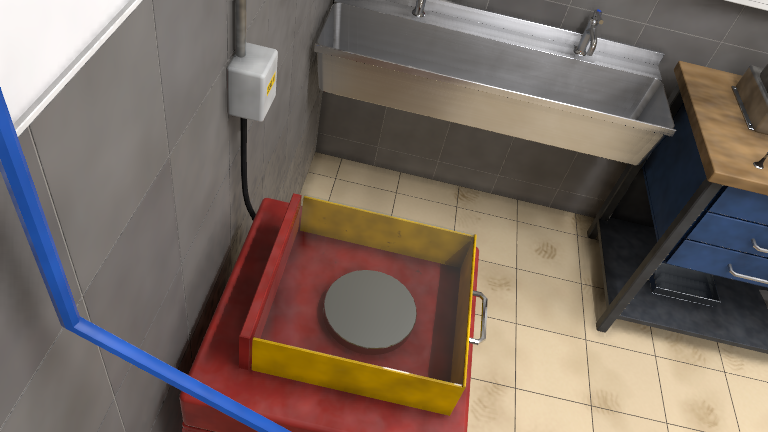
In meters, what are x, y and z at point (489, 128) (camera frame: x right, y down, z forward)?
(0.364, -0.302, 2.141)

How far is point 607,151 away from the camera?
2130 mm

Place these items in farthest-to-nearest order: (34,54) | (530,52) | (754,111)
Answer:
1. (530,52)
2. (754,111)
3. (34,54)

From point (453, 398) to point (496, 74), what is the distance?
144.8 cm

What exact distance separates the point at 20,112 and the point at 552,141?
5.970 ft

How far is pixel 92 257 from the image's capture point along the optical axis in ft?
2.566

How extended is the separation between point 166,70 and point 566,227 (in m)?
2.241

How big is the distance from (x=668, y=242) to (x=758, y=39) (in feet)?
2.637

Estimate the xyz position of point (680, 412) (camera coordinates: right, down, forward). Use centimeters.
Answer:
(107.1, 71.0, 224.4)

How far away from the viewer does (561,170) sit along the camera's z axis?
106.56 inches

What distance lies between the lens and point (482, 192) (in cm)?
286.1

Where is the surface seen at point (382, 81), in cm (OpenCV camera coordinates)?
(-0.5, -44.7, 206.2)

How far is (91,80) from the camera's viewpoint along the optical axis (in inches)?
26.64

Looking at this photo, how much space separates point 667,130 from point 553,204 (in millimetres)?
885

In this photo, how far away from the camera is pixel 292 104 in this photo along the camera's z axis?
1963mm

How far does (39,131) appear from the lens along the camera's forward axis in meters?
0.600

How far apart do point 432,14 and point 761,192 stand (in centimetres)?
122.0

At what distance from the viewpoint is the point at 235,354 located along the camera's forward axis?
4.021 feet

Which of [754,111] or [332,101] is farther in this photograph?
[332,101]

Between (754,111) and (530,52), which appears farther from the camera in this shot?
(530,52)

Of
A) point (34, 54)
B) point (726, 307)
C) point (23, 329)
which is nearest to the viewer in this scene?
point (34, 54)

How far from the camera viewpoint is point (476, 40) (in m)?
2.216

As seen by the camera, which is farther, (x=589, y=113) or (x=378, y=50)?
(x=378, y=50)
